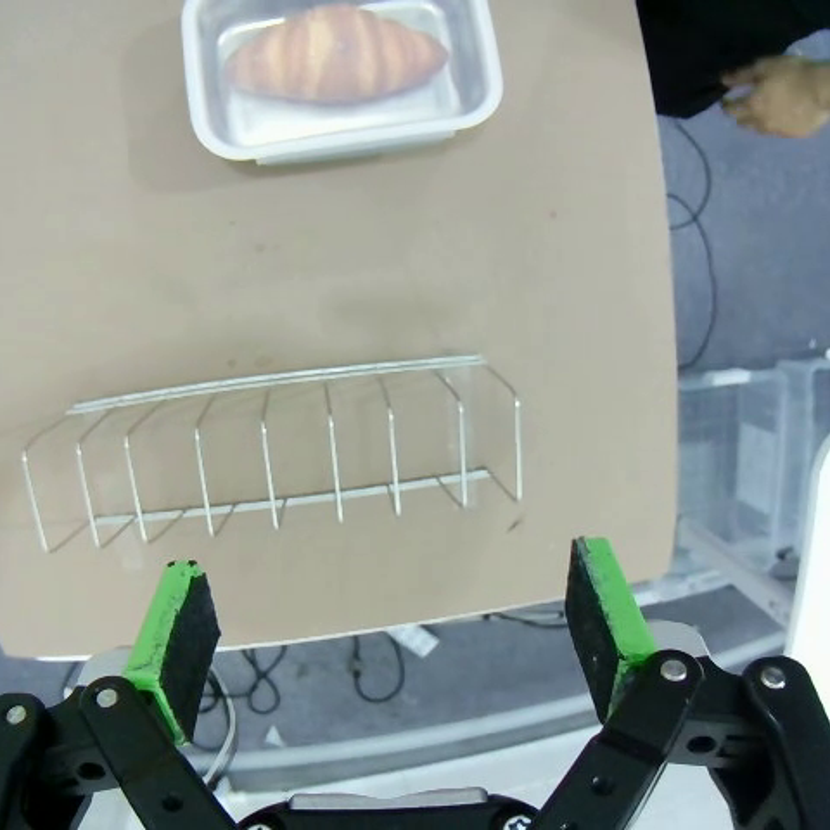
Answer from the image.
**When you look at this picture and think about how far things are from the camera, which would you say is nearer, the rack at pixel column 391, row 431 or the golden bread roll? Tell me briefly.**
Should be the golden bread roll.

